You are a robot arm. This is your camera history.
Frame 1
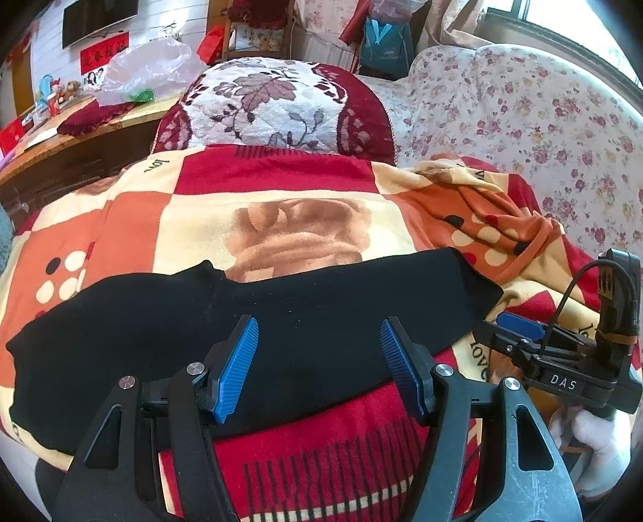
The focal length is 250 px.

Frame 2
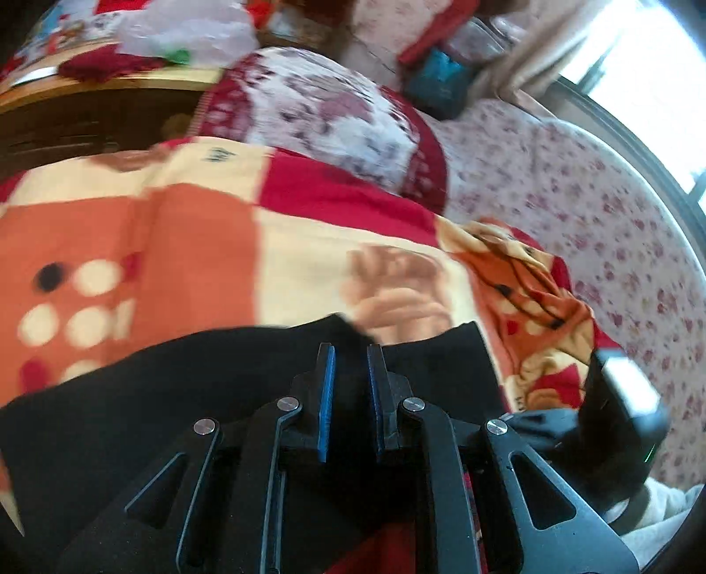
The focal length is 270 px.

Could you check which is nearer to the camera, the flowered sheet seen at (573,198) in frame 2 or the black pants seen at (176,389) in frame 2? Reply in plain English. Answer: Between the flowered sheet seen at (573,198) in frame 2 and the black pants seen at (176,389) in frame 2, the one more in the foreground is the black pants.
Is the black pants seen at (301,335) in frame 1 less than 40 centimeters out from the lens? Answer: yep
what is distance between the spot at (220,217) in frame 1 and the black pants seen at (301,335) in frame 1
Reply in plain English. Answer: The distance of the spot at (220,217) in frame 1 from the black pants seen at (301,335) in frame 1 is about 16 centimeters.
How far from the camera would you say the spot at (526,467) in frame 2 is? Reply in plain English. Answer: The distance between the lens and the spot at (526,467) in frame 2 is 5 centimeters.
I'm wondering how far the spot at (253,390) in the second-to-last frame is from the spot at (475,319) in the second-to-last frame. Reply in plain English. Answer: A string stretched from the spot at (475,319) in the second-to-last frame to the spot at (253,390) in the second-to-last frame would measure 25 centimeters.
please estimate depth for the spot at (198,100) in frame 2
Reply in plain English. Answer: The scene depth at the spot at (198,100) in frame 2 is 41 centimeters.
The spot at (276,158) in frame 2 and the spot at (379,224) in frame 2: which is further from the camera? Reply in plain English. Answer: Between the spot at (276,158) in frame 2 and the spot at (379,224) in frame 2, the more distant from the lens is the spot at (379,224) in frame 2.
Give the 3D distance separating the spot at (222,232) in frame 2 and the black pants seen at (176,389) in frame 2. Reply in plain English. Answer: Measured in 3D, the distance from the spot at (222,232) in frame 2 to the black pants seen at (176,389) in frame 2 is 13 centimeters.
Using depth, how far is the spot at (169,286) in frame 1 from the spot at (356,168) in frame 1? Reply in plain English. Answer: The distance from the spot at (169,286) in frame 1 to the spot at (356,168) in frame 1 is 34 centimeters.
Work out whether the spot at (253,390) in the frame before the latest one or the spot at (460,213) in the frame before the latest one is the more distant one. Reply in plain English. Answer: Comparing how far the spot at (253,390) in the frame before the latest one and the spot at (460,213) in the frame before the latest one are from the camera, the farther is the spot at (460,213) in the frame before the latest one.
